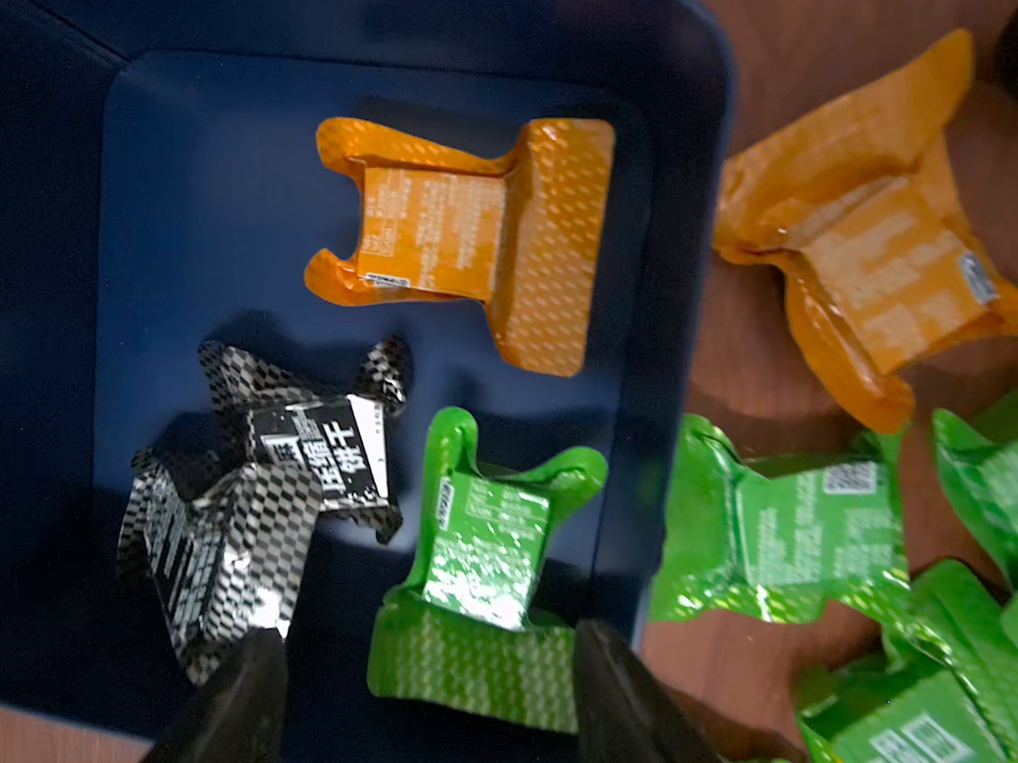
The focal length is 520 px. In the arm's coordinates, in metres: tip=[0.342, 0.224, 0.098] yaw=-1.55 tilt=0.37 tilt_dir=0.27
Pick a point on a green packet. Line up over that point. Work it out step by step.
Green packet: pixel (487, 542)
Spot straight below the gripper: (462, 519)
Error right in the image ≈ 0.008 m
Error up in the image ≈ -0.006 m
Image right, in the arm's axes = (cos(yaw), sin(yaw)) = (cos(-1.55), sin(-1.55)) = (0.021, -1.000)
Image up, in the arm's axes = (-sin(yaw), cos(yaw)) = (1.000, 0.021)
Move = error right × image right + error up × image up = 0.008 × (0.021, -1.000) + (-0.006) × (1.000, 0.021) = (-0.006, -0.008) m
Target = tip + move = (0.342, 0.224) + (-0.006, -0.008) = (0.336, 0.216) m
Distance to move = √((-0.006)² + (-0.008)²) = 0.010 m
Lined up to begin with (within 0.02 m)? 0.010 < 0.02, so yes
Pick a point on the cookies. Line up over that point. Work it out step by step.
Cookies: pixel (461, 228)
Spot straight below the gripper: (462, 519)
Error right in the image ≈ -0.001 m
Error up in the image ≈ 0.081 m
Image right, in the arm's axes = (cos(yaw), sin(yaw)) = (cos(-1.55), sin(-1.55)) = (0.021, -1.000)
Image up, in the arm's axes = (-sin(yaw), cos(yaw)) = (1.000, 0.021)
Move = error right × image right + error up × image up = -0.001 × (0.021, -1.000) + 0.081 × (1.000, 0.021) = (0.081, 0.003) m
Target = tip + move = (0.342, 0.224) + (0.081, 0.003) = (0.423, 0.227) m
Distance to move = √(0.081² + 0.003²) = 0.081 m
Lined up to begin with (within 0.02 m)? 0.081 ≥ 0.02, so no
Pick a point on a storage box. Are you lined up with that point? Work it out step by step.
Storage box: pixel (19, 309)
Spot straight below the gripper: (462, 519)
Error right in the image ≈ -0.135 m
Error up in the image ≈ 0.059 m
Image right, in the arm's axes = (cos(yaw), sin(yaw)) = (cos(-1.55), sin(-1.55)) = (0.021, -1.000)
Image up, in the arm's axes = (-sin(yaw), cos(yaw)) = (1.000, 0.021)
Move = error right × image right + error up × image up = -0.135 × (0.021, -1.000) + 0.059 × (1.000, 0.021) = (0.056, 0.136) m
Target = tip + move = (0.342, 0.224) + (0.056, 0.136) = (0.398, 0.360) m
Distance to move = √(0.056² + 0.136²) = 0.147 m
Lined up (within 0.02 m)? 0.147 ≥ 0.02, so no
